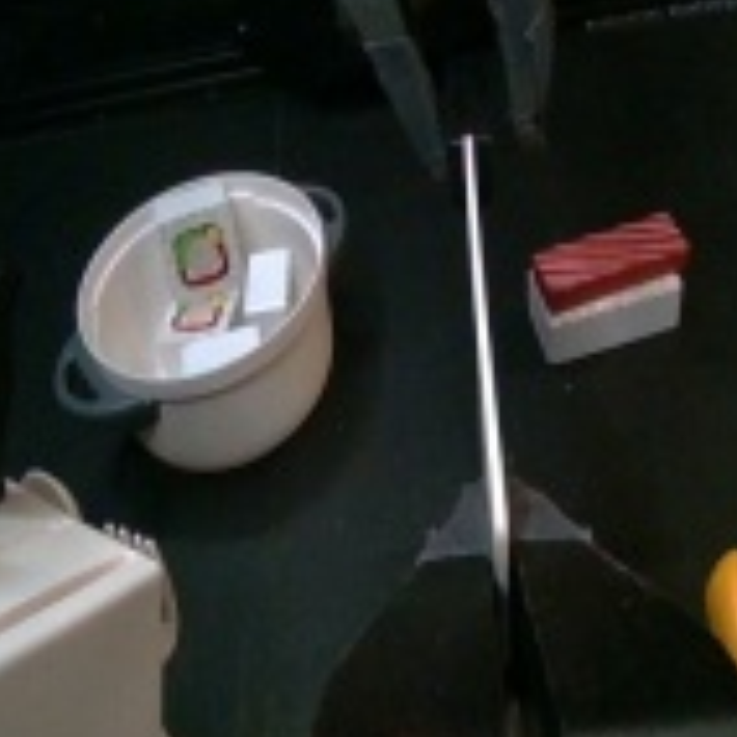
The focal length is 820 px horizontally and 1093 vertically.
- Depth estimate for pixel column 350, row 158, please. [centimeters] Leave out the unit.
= 60.6
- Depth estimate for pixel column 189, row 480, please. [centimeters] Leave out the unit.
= 43.4
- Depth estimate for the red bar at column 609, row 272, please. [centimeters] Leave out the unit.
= 42.9
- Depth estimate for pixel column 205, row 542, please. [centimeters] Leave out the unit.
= 40.7
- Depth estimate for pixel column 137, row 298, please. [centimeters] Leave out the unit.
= 46.5
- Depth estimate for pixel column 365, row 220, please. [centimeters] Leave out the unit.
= 55.4
